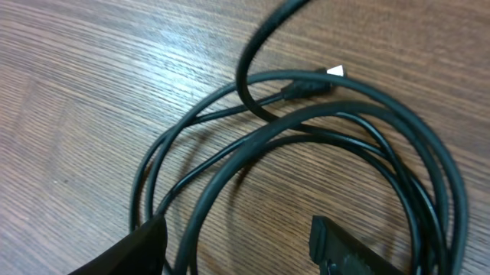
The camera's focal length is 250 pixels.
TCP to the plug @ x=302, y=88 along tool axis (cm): 4.1
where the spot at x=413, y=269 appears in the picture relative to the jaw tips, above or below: below
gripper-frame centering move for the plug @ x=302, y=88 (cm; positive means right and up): 2.7, 4.4
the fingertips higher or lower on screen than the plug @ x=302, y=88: lower
